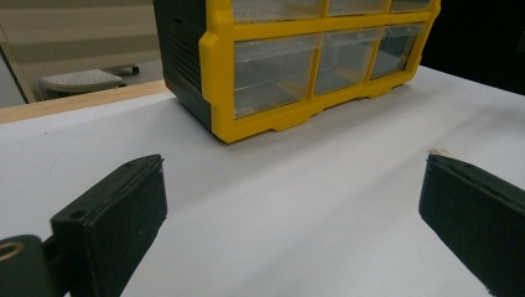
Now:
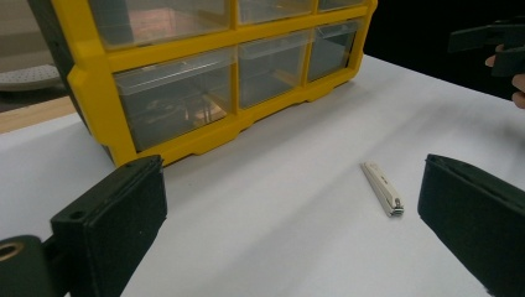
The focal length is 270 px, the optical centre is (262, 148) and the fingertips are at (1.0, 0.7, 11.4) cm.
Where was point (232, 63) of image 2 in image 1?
[316, 48]
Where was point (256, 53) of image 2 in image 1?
[339, 42]
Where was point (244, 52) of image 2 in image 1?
[328, 39]
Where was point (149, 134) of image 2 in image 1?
[242, 105]
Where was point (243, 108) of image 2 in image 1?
[316, 94]
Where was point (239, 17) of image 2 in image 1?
[327, 9]
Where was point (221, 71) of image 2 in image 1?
[299, 59]
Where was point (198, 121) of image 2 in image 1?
[277, 102]
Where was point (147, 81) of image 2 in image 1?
[255, 52]
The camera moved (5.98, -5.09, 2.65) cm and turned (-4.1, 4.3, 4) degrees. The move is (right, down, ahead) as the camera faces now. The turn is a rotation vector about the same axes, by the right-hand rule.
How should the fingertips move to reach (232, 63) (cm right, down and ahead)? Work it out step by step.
Same point in image 1: (316, 48)
Lens distortion: small
Without the rotation = (316, 48) rotated by (4.1, -4.3, -4) degrees = (289, 24)
Disparity in x = 289 - 232 = 57 px
Pixels from centre = 289 - 262 = 27 px
Depth = (focal length * move right - pixels from centre * move ahead) / disparity = (270 * 5.98 - 27 * 2.65) / 57 = (1614.6 - 71.55) / 57 = 1543.05 / 57 = 27.1 cm
Right of the camera = (x - centre x) * depth / focal length = (232 - 262) * 27.1 / 270 = -3.0 cm
Down from the camera = (y - centre y) * depth / focal length = (63 - 148) * 27.1 / 270 = -8.5 cm
Offset = (right, down, depth) - fingertips = (-3.0, -8.5, 27.1) - (1.0, 0.7, 11.4) = (-4.0, -9.2, 15.7) cm
Between the fingers? no
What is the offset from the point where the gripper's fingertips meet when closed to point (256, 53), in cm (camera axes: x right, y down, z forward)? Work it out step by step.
Same point in image 1: (339, 42)
Lens distortion: small
Without the rotation = (339, 42) rotated by (4.1, -4.3, -4) degrees = (311, 17)
Disparity in x = 311 - 256 = 55 px
Pixels from centre = 311 - 262 = 49 px
Depth = (focal length * move right - pixels from centre * move ahead) / disparity = (270 * 5.98 - 49 * 2.65) / 55 = (1614.6 - 129.85) / 55 = 1484.75 / 55 = 27.0 cm
Right of the camera = (x - centre x) * depth / focal length = (256 - 262) * 27.0 / 270 = -0.6 cm
Down from the camera = (y - centre y) * depth / focal length = (53 - 148) * 27.0 / 270 = -9.5 cm
Offset = (right, down, depth) - fingertips = (-0.6, -9.5, 27.0) - (1.0, 0.7, 11.4) = (-1.6, -10.2, 15.6) cm
Between the fingers? no
